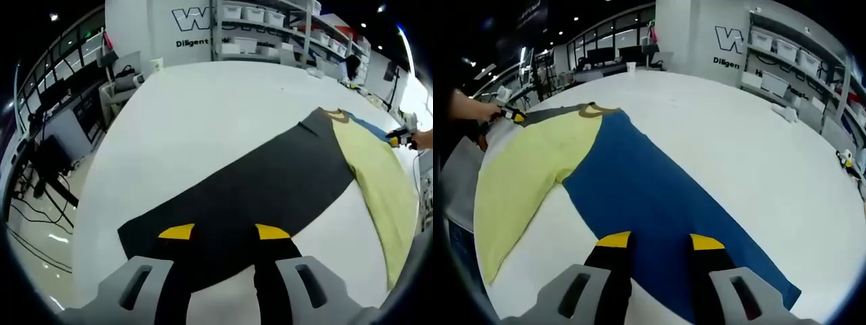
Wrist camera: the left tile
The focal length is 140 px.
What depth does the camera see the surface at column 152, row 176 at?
0.169 meters
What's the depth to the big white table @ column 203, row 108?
0.282 meters
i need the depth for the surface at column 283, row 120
0.254 meters
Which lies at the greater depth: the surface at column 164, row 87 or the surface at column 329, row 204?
The surface at column 164, row 87
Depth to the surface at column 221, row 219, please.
0.131 meters
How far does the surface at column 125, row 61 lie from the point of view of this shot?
1.318 meters
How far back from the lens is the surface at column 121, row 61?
1.294 meters
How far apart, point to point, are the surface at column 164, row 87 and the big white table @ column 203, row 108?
0.245 meters
